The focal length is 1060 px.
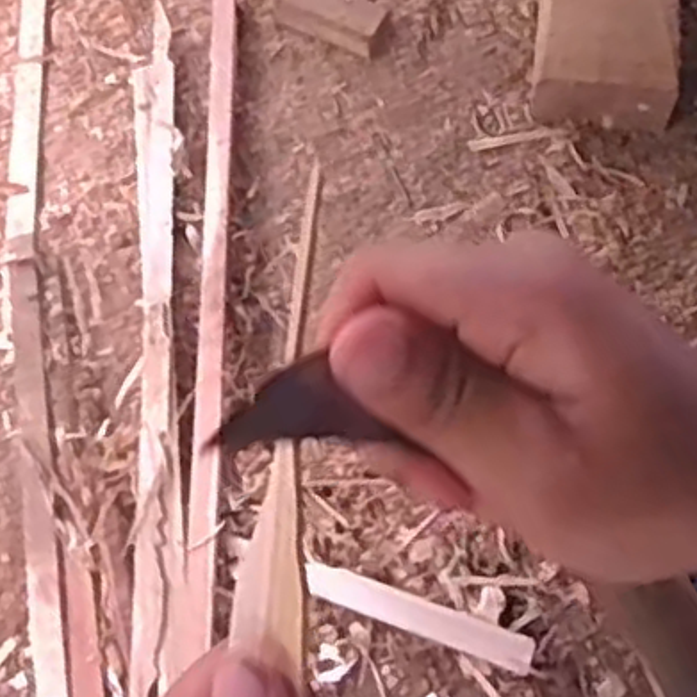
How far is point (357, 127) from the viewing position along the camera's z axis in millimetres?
939

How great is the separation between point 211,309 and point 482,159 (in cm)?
26.9

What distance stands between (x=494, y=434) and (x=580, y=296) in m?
0.034

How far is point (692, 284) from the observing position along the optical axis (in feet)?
2.800

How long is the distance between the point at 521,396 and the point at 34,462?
26.87 inches

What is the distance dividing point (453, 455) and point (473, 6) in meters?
0.825

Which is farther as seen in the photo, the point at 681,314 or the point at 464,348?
the point at 681,314

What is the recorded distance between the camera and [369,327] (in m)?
0.221

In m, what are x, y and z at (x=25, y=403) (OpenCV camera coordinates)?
(-0.256, 0.041, 0.871)

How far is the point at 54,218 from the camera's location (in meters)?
0.938

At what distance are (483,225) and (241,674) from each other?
71.1cm

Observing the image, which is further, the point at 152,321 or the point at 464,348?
the point at 152,321

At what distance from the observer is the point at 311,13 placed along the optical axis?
0.976 m

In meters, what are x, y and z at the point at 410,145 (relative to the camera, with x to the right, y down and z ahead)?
(0.056, -0.182, 0.929)

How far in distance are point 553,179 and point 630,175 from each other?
67 mm

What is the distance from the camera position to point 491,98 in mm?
941

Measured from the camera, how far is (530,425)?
221 mm

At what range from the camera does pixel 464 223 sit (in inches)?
35.41

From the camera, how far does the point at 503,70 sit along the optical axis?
37.45 inches

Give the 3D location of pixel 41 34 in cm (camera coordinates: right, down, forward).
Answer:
(-29.6, -30.5, 101.8)
